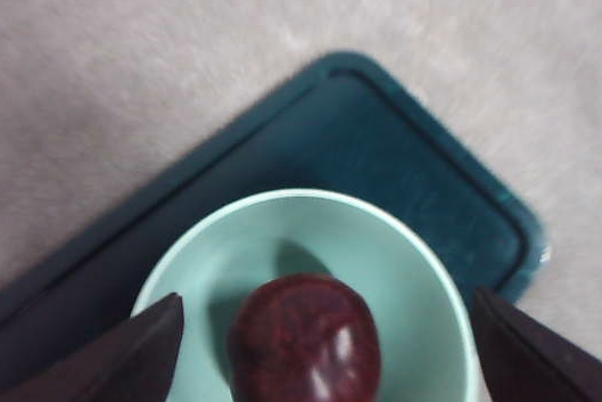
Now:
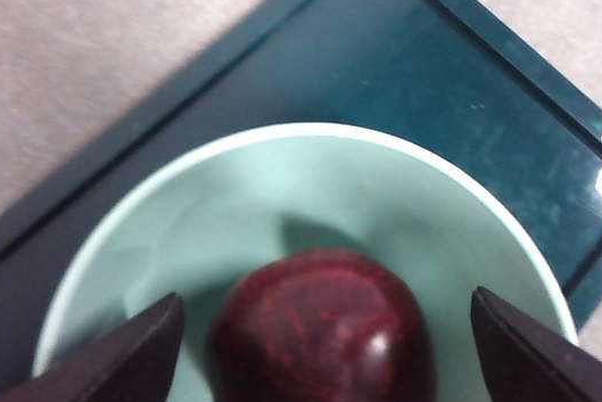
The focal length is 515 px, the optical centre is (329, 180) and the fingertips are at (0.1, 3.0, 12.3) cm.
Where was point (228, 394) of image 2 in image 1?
[244, 362]
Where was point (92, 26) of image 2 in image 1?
[141, 106]
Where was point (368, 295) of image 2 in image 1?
[339, 301]
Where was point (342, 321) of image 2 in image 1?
[322, 315]
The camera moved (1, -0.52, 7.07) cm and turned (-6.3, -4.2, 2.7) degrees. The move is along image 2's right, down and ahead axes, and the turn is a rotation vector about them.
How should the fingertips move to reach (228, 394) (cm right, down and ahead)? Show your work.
Match in image 1: (244, 362)
Lens distortion: small
Without the rotation = (244, 362) rotated by (6.3, 4.2, -2.7) degrees = (291, 302)
Parallax in y = 302 - 394 = -92 px
Pixels from centre = 302 - 180 = 122 px
Depth = (focal length * move down - pixels from centre * move ahead) / parallax = (515 * (-0.52) - 122 * 7.07) / (-92) = (-267.8 - 862.54) / (-92) = -1130.34 / (-92) = 12.3 cm
Right of the camera = (x - centre x) * depth / focal length = (228 - 329) * 12.3 / 515 = -2.4 cm
Down from the camera = (y - centre y) * depth / focal length = (394 - 180) * 12.3 / 515 = 5.1 cm
Offset = (right, down, depth) - fingertips = (-2.4, 5.1, 12.3) - (0.1, 3.0, 12.3) = (-2.5, 2.1, 0.0) cm
Between the fingers? no
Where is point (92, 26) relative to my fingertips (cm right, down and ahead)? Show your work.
Match in image 1: (141, 106)
Lens distortion: small
Without the rotation = (141, 106) rotated by (6.3, 4.2, -2.7) degrees = (175, 58)
Parallax in x = 175 - 92 = 83 px
Pixels from centre = 175 - 329 = -154 px
Depth = (focal length * move right - pixels from centre * move ahead) / parallax = (515 * 1 - (-154) * 7.07) / 83 = (515 - (-1088.78)) / 83 = 1603.78 / 83 = 19.3 cm
Right of the camera = (x - centre x) * depth / focal length = (92 - 329) * 19.3 / 515 = -8.9 cm
Down from the camera = (y - centre y) * depth / focal length = (26 - 180) * 19.3 / 515 = -5.8 cm
Offset = (right, down, depth) - fingertips = (-8.9, -5.8, 19.3) - (0.1, 3.0, 12.3) = (-9.0, -8.8, 7.0) cm
Between the fingers? no
